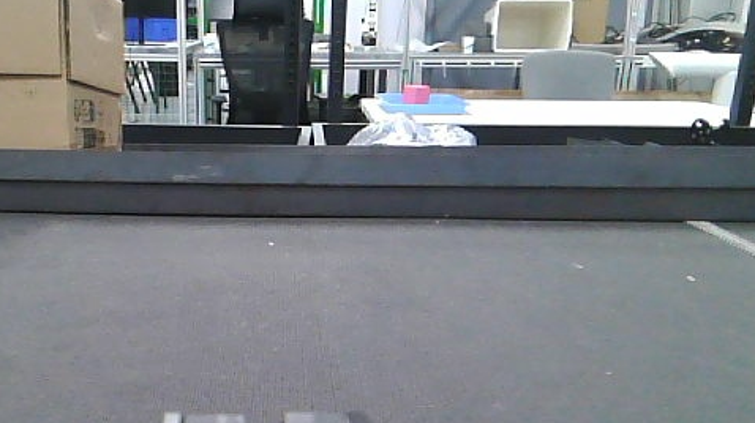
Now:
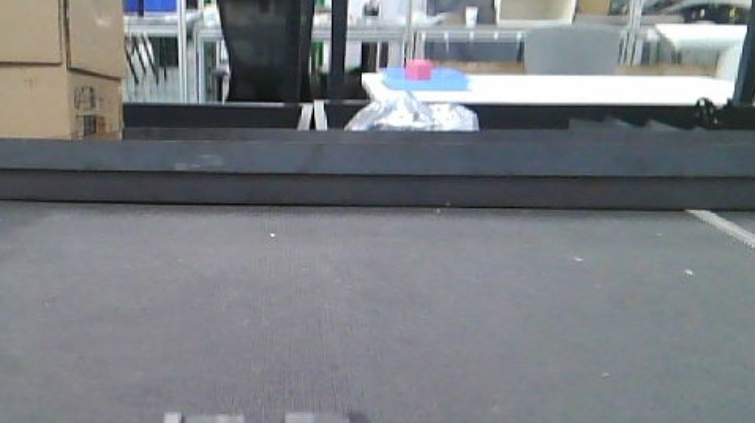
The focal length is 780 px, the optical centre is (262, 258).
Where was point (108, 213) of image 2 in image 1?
[106, 224]
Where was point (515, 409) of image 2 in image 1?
[518, 405]
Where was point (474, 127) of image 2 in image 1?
[472, 145]
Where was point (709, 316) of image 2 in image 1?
[713, 318]
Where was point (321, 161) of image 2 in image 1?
[319, 172]
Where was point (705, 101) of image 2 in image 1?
[701, 123]
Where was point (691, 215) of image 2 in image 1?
[691, 226]
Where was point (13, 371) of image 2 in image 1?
[7, 370]
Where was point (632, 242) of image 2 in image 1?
[633, 250]
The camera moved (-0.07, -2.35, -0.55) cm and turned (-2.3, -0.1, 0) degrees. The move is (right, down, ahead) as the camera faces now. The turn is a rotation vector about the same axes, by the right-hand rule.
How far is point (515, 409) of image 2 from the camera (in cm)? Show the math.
In image 1: (518, 405)
Lens distortion: small
With the camera's turn undone = (518, 405) rotated by (2.3, 0.1, 0) degrees = (518, 373)
Parallax in y = 373 - 409 = -36 px
Pixels from centre = 373 - 258 = 115 px
Depth = (focal length · move down - pixels from centre · move ahead) / parallax = (780 · (-2.35) - 115 · (-0.55)) / (-36) = (-1833 - (-63.25)) / (-36) = -1769.75 / (-36) = 49.2 cm
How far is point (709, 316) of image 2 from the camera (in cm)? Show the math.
In image 1: (713, 318)
Lens distortion: small
With the camera's turn undone = (713, 318) rotated by (2.3, 0.1, 0) degrees = (714, 287)
Parallax in y = 287 - 316 = -29 px
Pixels from centre = 287 - 258 = 29 px
Depth = (focal length · move down - pixels from centre · move ahead) / parallax = (780 · (-2.35) - 29 · (-0.55)) / (-29) = (-1833 - (-15.95)) / (-29) = -1817.05 / (-29) = 62.7 cm
